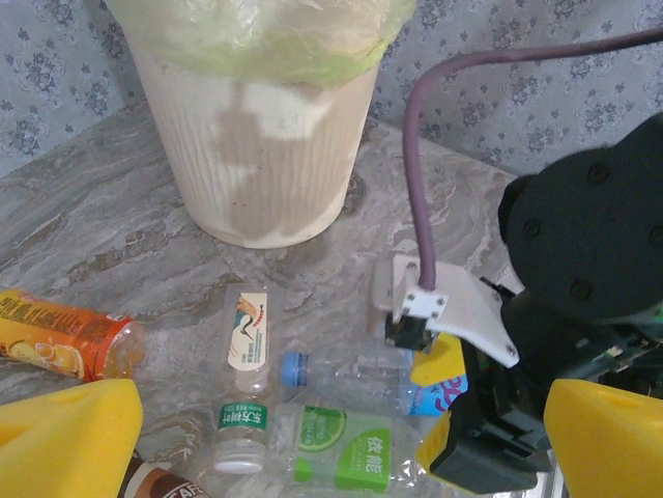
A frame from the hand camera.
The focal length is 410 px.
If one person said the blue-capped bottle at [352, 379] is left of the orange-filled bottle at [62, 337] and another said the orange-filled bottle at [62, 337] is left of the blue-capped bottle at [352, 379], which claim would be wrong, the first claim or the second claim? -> the first claim
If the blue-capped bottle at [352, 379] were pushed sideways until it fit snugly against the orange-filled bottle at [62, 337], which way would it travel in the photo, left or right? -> left
